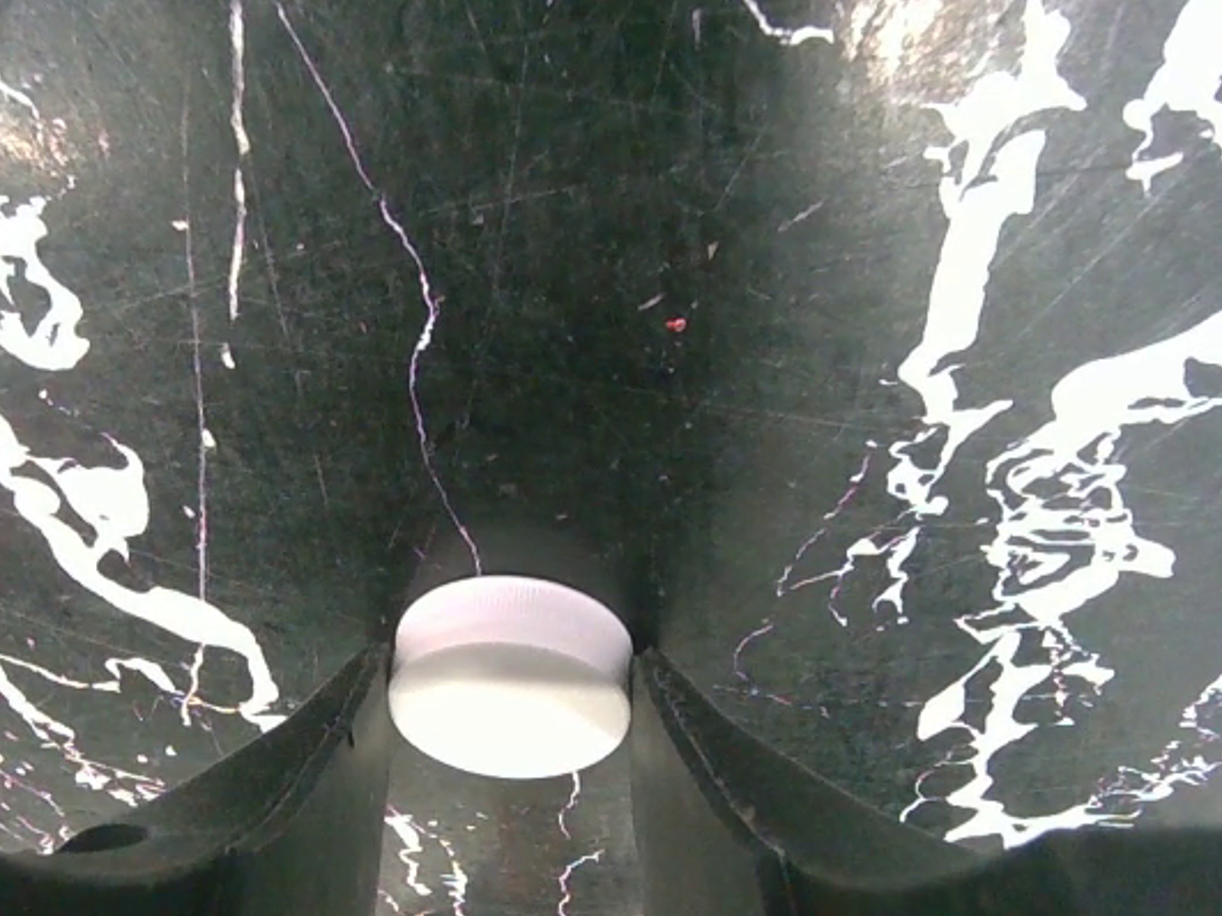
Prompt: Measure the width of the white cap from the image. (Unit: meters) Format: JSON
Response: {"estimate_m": 0.035}

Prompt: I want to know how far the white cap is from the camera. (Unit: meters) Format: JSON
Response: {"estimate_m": 0.136}

